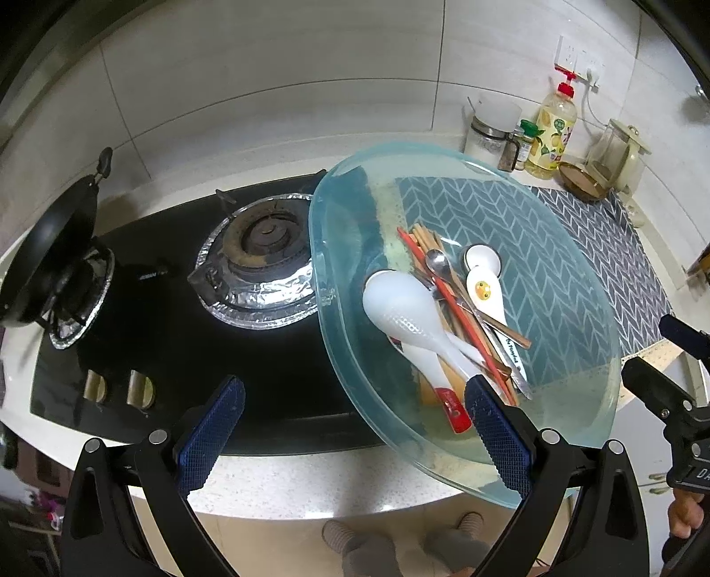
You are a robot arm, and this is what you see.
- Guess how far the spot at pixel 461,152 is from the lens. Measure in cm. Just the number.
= 47.9
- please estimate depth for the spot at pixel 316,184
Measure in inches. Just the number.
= 16.1
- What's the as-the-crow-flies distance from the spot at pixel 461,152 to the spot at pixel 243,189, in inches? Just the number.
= 17.2
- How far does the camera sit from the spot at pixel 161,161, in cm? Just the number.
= 39.5
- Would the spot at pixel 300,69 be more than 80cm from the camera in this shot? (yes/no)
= no
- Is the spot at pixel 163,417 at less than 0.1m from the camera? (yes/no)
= no
